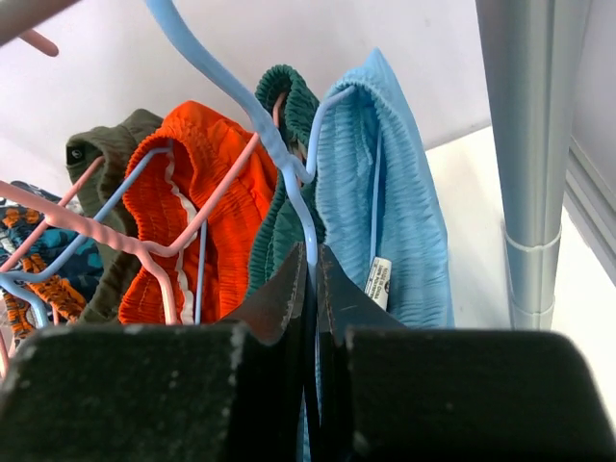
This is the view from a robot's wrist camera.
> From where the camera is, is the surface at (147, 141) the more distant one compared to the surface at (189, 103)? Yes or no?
No.
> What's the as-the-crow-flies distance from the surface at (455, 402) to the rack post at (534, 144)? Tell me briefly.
Estimated: 10.5 centimeters.
